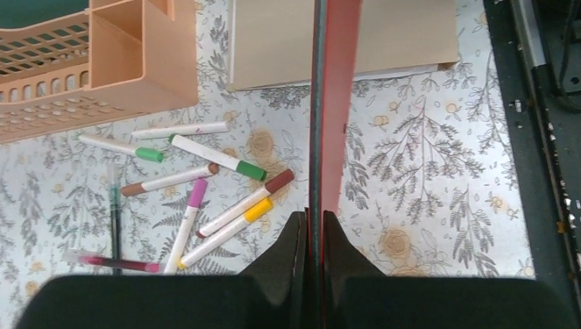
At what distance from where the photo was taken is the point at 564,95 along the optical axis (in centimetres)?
30.6

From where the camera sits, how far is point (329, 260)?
0.092 meters

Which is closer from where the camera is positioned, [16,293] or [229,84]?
[229,84]

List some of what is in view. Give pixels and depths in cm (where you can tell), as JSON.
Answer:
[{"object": "tan board", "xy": [386, 15], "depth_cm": 36.3}, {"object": "red folder", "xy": [338, 59]}, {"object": "desk", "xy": [421, 155], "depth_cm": 35.0}]

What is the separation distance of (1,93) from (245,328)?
653mm

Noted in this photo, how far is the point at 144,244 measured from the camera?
1.444ft

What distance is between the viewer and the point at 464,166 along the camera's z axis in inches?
13.24

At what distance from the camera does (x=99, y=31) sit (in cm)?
39.7

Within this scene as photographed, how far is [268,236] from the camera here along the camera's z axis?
1.284 ft

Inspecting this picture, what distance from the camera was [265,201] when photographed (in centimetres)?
38.9

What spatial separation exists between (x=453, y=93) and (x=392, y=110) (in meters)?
0.060

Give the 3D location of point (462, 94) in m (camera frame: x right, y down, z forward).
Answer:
(0.163, -0.067, 0.345)

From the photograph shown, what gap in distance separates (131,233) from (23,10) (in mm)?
269

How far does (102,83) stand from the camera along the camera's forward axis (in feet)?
1.285

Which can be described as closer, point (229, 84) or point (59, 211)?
point (229, 84)

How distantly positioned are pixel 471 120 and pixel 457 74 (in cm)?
4.7

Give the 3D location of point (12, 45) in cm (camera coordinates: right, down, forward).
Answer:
(-31.1, -13.4, 44.8)

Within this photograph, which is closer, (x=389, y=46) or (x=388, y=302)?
(x=388, y=302)
